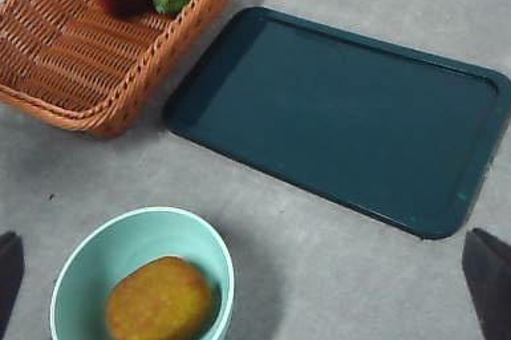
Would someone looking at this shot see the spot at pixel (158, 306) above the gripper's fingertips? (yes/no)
No.
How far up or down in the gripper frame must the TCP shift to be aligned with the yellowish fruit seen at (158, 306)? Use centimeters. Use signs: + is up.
-19.1
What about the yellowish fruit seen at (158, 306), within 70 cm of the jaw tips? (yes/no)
Yes.
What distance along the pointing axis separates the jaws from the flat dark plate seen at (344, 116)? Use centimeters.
35.9
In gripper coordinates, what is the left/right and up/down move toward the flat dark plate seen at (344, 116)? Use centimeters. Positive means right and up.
8.5, -11.7
